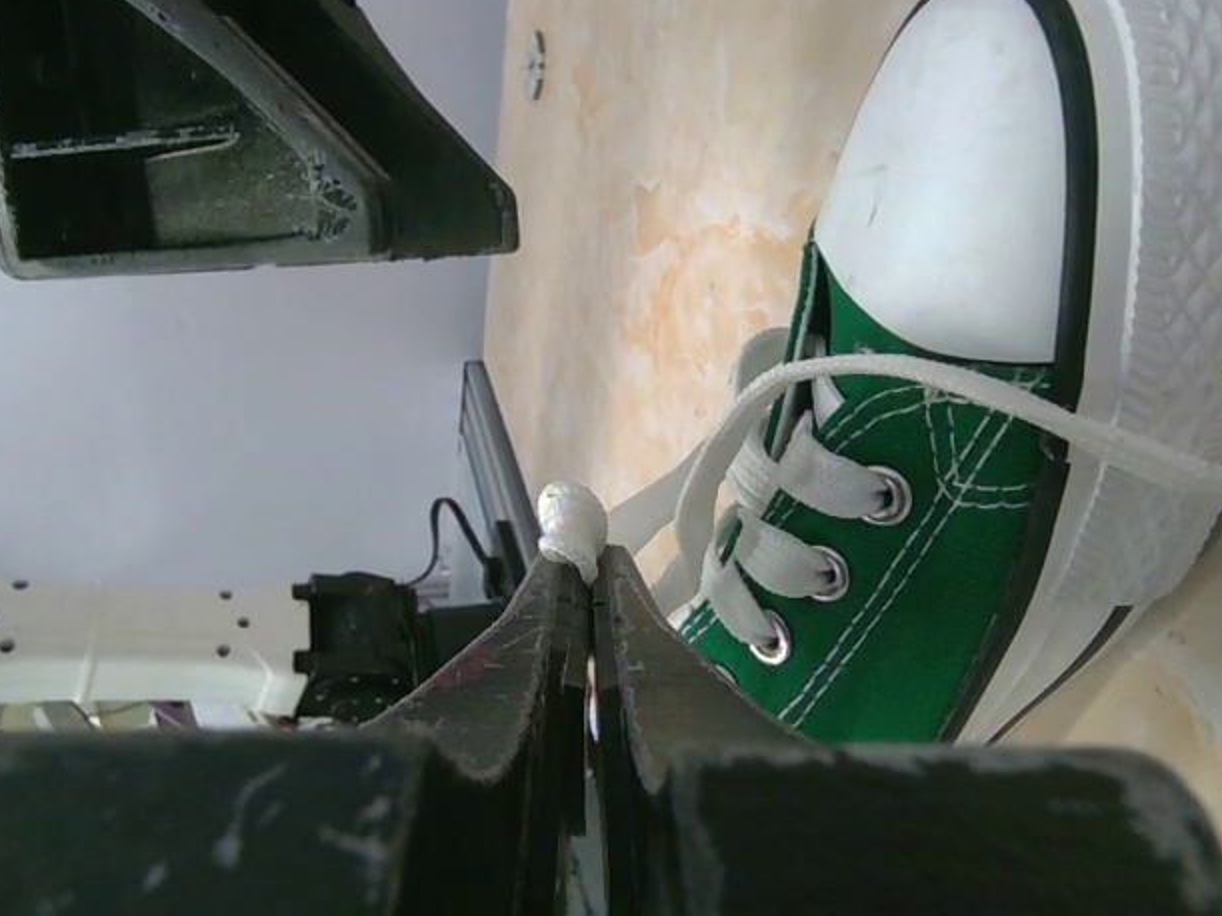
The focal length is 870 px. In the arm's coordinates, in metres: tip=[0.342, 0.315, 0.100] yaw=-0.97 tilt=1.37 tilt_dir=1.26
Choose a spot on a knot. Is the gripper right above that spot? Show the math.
Knot: at (579, 517)
Spot straight below the gripper: (717, 556)
Gap right in the image ≈ 0.014 m (measured parallel to the ground, though from here the point appears left of the landing spot)
Gap up in the image ≈ 0.008 m
Image right, in the arm's axes = (cos(yaw), sin(yaw)) = (cos(-0.97), sin(-0.97)) = (0.565, -0.825)
Image up, in the arm's axes = (-sin(yaw), cos(yaw)) = (0.825, 0.565)
Move = gap right × image right + gap up × image up = 0.014 × (0.565, -0.825) + 0.008 × (0.825, 0.565) = (0.015, -0.007) m
Target = tip + move = (0.342, 0.315) + (0.015, -0.007) = (0.357, 0.308) m
Length of the move = √(0.015² + (-0.007)²) = 0.017 m
Lined up (within 0.02 m)? 0.017 < 0.02, so yes
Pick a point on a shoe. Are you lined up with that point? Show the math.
Shoe: at (975, 445)
Spot straight below the gripper: (717, 556)
Gap right in the image ≈ 0.043 m
Gap up in the image ≈ 0.020 m
Image right, in the arm's axes = (cos(yaw), sin(yaw)) = (cos(-0.97), sin(-0.97)) = (0.565, -0.825)
Image up, in the arm's axes = (-sin(yaw), cos(yaw)) = (0.825, 0.565)
Move = gap right × image right + gap up × image up = 0.043 × (0.565, -0.825) + 0.020 × (0.825, 0.565) = (0.041, -0.024) m
Target = tip + move = (0.342, 0.315) + (0.041, -0.024) = (0.383, 0.291) m
Length of the move = √(0.041² + (-0.024)²) = 0.048 m
Lined up (within 0.02 m)? 0.048 ≥ 0.02, so no
